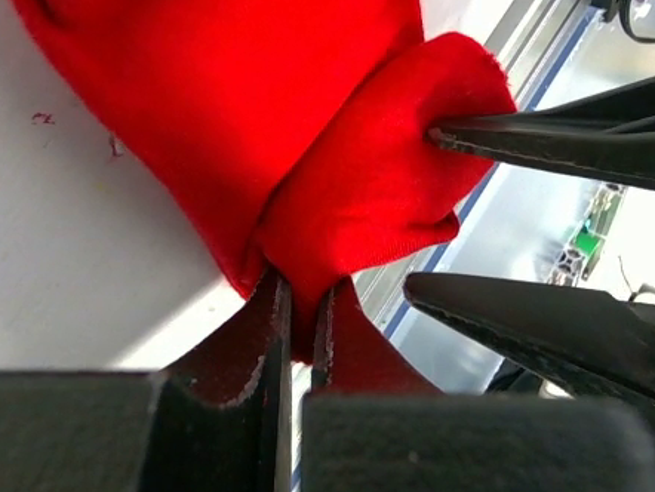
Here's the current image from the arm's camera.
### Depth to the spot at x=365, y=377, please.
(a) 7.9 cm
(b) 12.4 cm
(a) 7.9 cm

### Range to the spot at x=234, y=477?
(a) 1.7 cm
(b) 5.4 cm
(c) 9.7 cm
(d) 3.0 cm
(b) 5.4 cm

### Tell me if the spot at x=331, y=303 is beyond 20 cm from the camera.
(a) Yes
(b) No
(b) No

